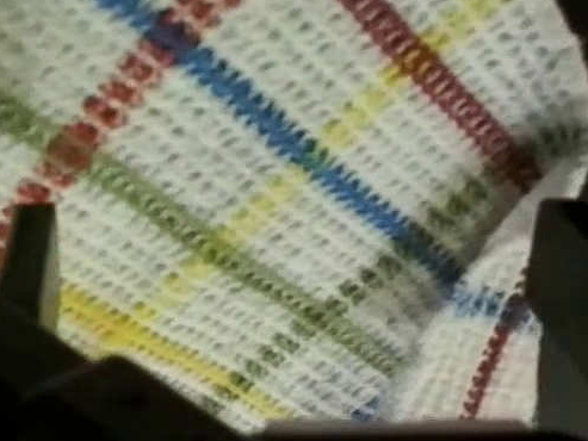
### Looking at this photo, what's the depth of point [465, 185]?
21.1cm

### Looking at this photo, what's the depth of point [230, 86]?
16.9cm

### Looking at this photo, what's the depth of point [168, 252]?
18.8cm

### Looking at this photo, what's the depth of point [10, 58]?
14.7cm

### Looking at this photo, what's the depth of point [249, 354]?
22.0cm

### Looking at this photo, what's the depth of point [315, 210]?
19.8cm

